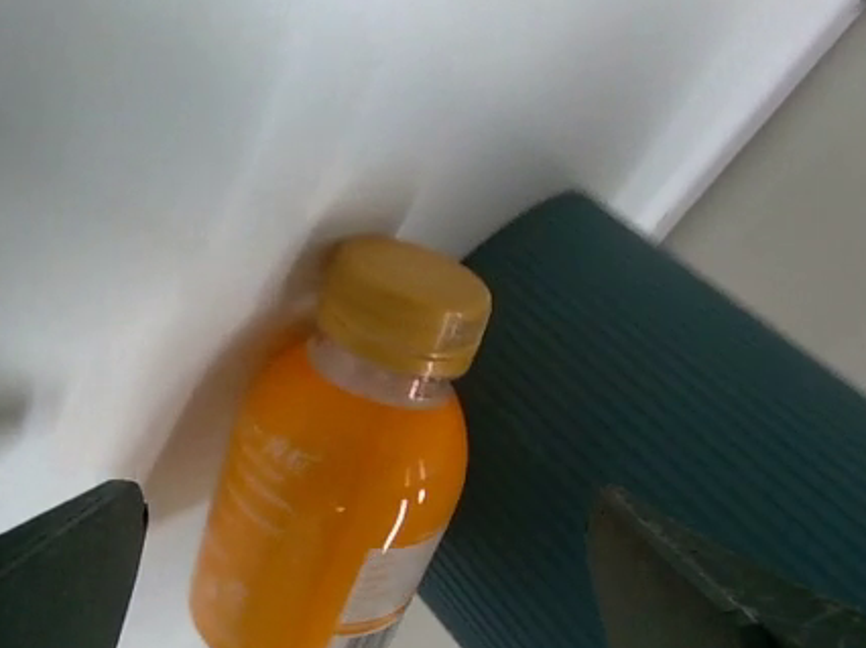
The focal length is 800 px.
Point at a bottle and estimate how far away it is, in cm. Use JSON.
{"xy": [348, 447], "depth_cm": 17.9}
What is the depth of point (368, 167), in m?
0.17
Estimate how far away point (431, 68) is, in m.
0.16
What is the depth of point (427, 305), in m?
0.17
